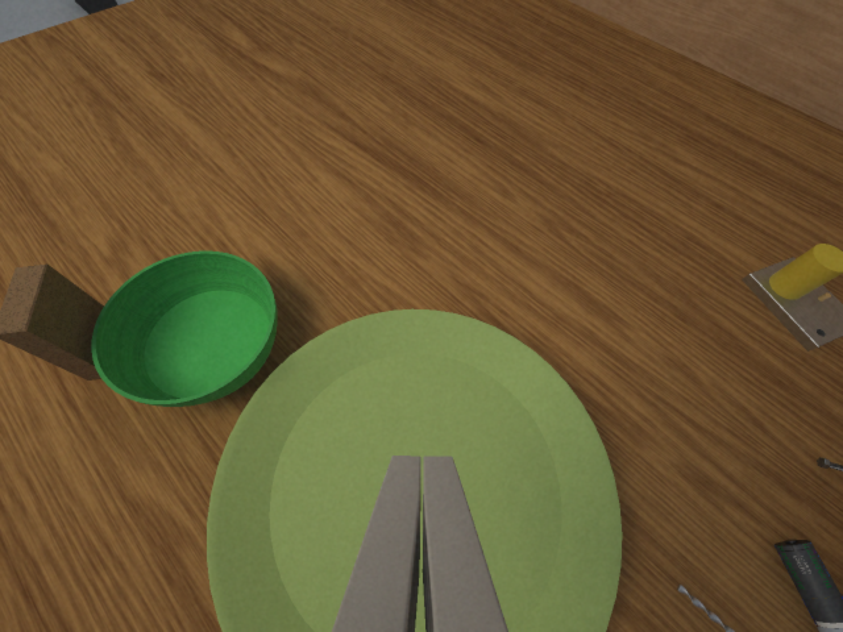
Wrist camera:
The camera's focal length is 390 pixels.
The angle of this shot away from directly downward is 29°.
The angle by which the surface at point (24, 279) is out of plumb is 90°.
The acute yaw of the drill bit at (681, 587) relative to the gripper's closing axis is 42°.
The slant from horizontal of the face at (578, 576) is 25°.
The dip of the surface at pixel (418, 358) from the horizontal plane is 2°.
